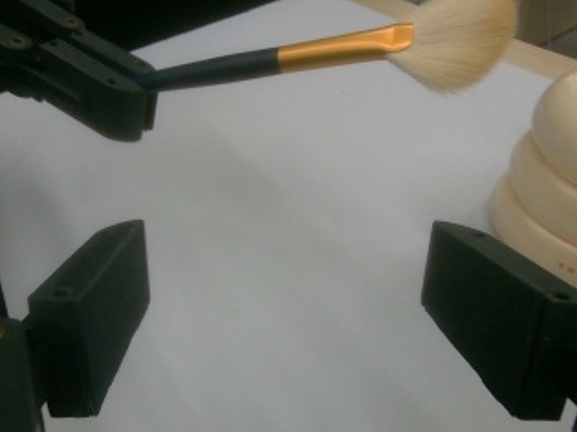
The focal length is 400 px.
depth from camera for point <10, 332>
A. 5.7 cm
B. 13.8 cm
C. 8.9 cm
A. 5.7 cm
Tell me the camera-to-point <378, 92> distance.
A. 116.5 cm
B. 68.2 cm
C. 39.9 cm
C. 39.9 cm
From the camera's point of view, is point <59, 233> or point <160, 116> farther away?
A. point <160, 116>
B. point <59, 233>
A. point <160, 116>
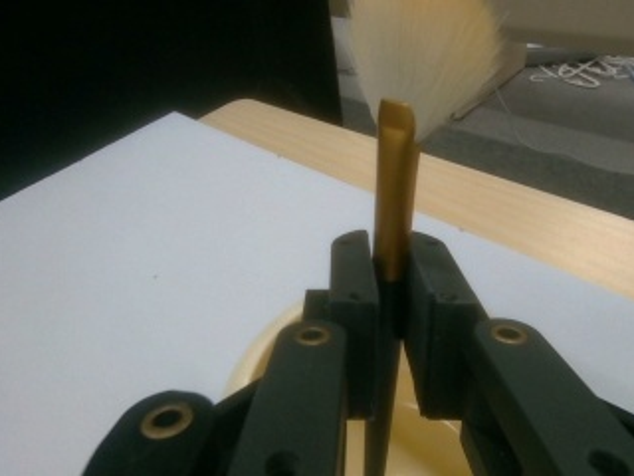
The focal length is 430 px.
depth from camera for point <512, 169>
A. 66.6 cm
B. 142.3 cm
B. 142.3 cm
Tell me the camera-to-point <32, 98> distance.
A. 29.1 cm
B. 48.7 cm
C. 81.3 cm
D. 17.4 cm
C. 81.3 cm
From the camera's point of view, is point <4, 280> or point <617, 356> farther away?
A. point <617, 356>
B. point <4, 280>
B. point <4, 280>
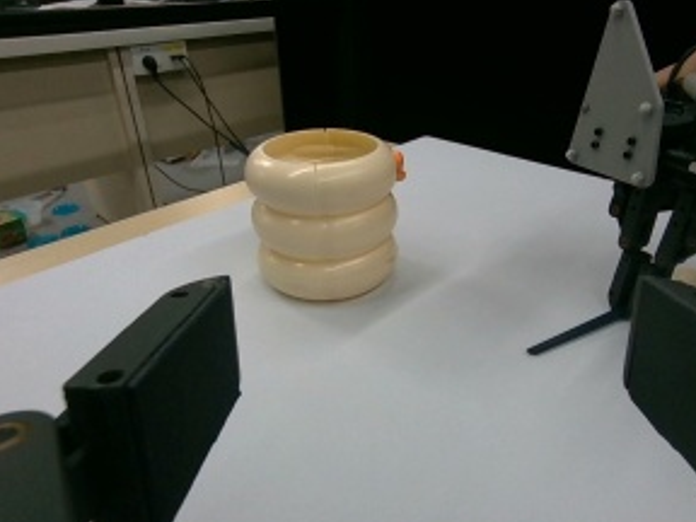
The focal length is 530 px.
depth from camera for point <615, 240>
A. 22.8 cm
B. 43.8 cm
B. 43.8 cm
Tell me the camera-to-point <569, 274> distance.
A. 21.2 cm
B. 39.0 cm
B. 39.0 cm
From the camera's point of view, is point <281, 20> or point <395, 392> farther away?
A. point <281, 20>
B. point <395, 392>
A. point <281, 20>
